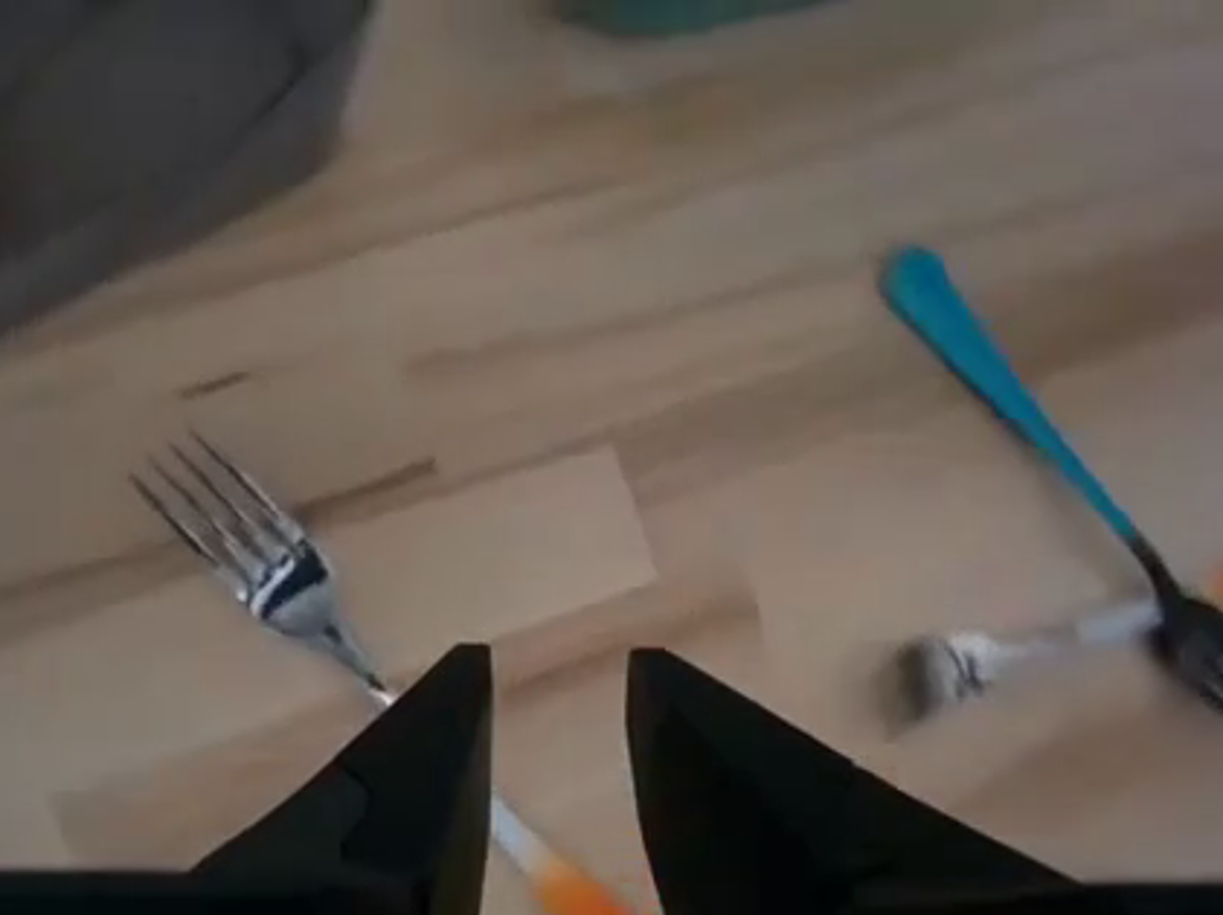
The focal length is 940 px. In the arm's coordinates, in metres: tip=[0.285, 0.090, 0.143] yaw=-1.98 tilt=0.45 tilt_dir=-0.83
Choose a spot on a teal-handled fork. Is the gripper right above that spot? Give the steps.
Teal-handled fork: pixel (1076, 483)
Going straight down, the gripper lands at: (415, 634)
Gap right in the picture: about 0.207 m
Gap up in the picture: about 0.046 m
Picture right, in the arm's axes = (cos(yaw), sin(yaw)) = (cos(-1.98), sin(-1.98)) = (-0.398, -0.917)
Picture up, in the arm's axes = (-sin(yaw), cos(yaw)) = (0.917, -0.398)
Move = gap right * picture right + gap up * picture up = 0.207 * (-0.398, -0.917) + 0.046 * (0.917, -0.398) = (-0.040, -0.208) m
New position = tip + move = (0.285, 0.090) + (-0.040, -0.208) = (0.245, -0.118) m
Distance to move = sqrt((-0.040)^2 + (-0.208)^2) = 0.212 m
Lined up (within 0.02 m)? 0.212 >= 0.02, so no
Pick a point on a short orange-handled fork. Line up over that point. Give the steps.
Short orange-handled fork: pixel (1087, 631)
Going straight down, the gripper lands at: (415, 634)
Gap right in the picture: about 0.215 m
Gap up in the picture: about -0.001 m
Picture right, in the arm's axes = (cos(yaw), sin(yaw)) = (cos(-1.98), sin(-1.98)) = (-0.398, -0.917)
Picture up, in the arm's axes = (-sin(yaw), cos(yaw)) = (0.917, -0.398)
Move = gap right * picture right + gap up * picture up = 0.215 * (-0.398, -0.917) + (-0.001) * (0.917, -0.398) = (-0.086, -0.197) m
New position = tip + move = (0.285, 0.090) + (-0.086, -0.197) = (0.199, -0.107) m
Distance to move = sqrt((-0.086)^2 + (-0.197)^2) = 0.215 m
Lined up before moving (within 0.02 m)? 0.215 >= 0.02, so no
